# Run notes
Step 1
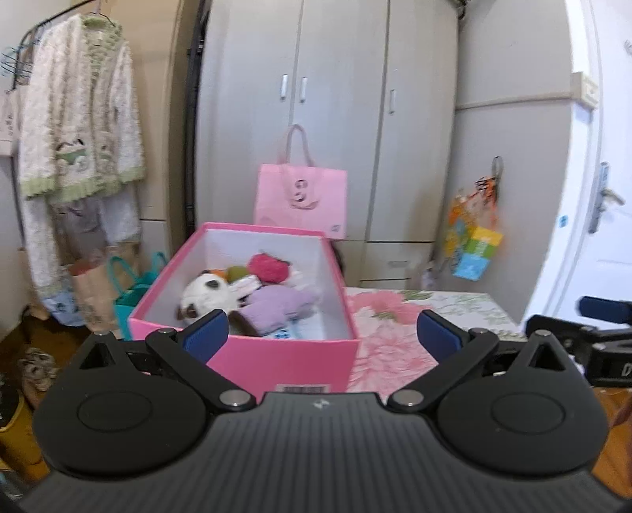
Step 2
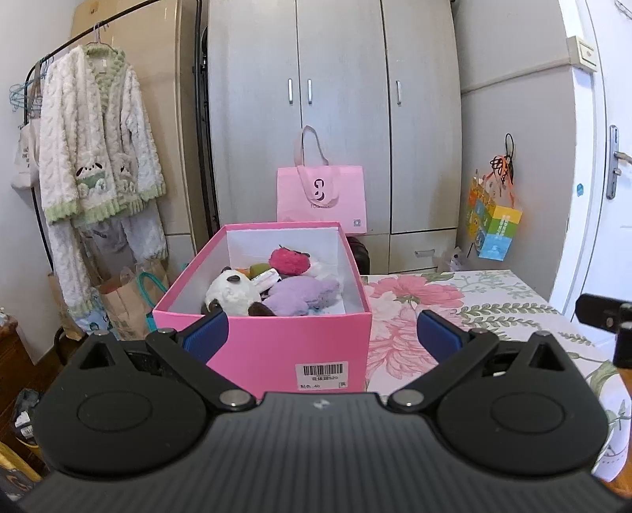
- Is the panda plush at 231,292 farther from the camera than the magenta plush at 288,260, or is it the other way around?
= magenta plush
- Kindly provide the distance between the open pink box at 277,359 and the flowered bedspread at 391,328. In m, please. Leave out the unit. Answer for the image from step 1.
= 0.256
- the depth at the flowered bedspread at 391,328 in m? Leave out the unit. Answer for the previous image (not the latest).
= 0.434
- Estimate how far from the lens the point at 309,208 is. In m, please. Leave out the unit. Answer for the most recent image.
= 1.028
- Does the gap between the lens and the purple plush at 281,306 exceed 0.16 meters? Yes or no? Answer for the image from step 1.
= yes
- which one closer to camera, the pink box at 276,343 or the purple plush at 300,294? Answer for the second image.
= pink box
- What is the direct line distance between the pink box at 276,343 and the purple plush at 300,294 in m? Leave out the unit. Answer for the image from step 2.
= 0.145
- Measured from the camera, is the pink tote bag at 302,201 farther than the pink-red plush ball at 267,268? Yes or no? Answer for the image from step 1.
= yes
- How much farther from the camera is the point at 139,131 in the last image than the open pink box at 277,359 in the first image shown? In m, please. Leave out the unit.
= 0.700
